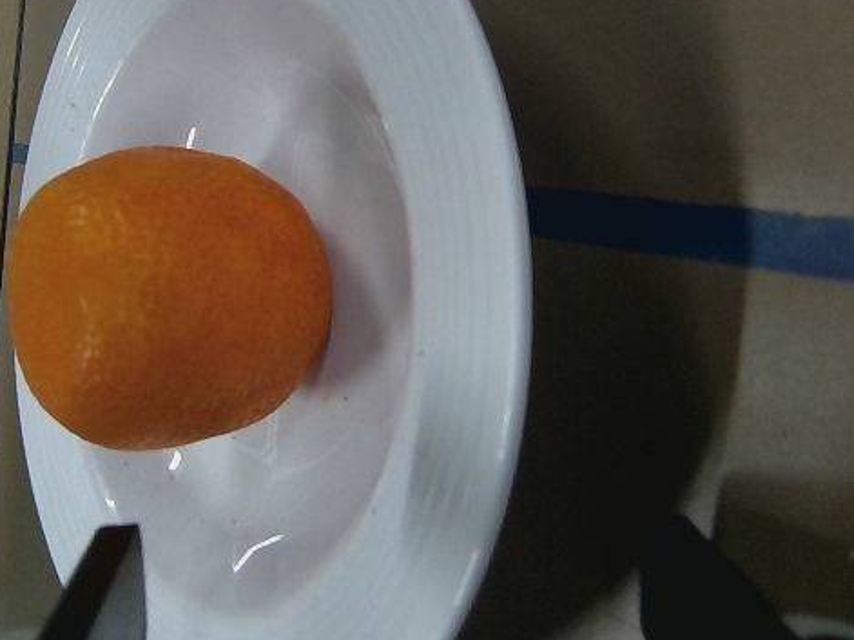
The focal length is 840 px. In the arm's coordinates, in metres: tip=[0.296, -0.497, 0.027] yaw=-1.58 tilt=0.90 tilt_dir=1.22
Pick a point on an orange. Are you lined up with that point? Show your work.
Orange: pixel (169, 287)
Where the gripper would land, going straight down: (386, 541)
Error right in the image ≈ -0.029 m
Error up in the image ≈ 0.050 m
Image right, in the arm's axes = (cos(yaw), sin(yaw)) = (cos(-1.58), sin(-1.58)) = (-0.009, -1.000)
Image up, in the arm's axes = (-sin(yaw), cos(yaw)) = (1.000, -0.009)
Move = error right × image right + error up × image up = -0.029 × (-0.009, -1.000) + 0.050 × (1.000, -0.009) = (0.050, 0.029) m
Goal = tip + move = (0.296, -0.497) + (0.050, 0.029) = (0.346, -0.468) m
Length of the move = √(0.050² + 0.029²) = 0.058 m
Lined up (within 0.02 m)? 0.058 ≥ 0.02, so no
